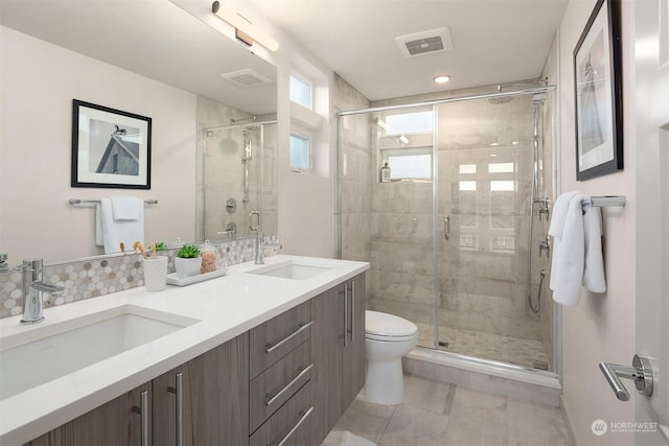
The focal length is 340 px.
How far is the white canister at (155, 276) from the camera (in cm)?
125.9
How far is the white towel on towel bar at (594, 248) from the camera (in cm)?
120.9
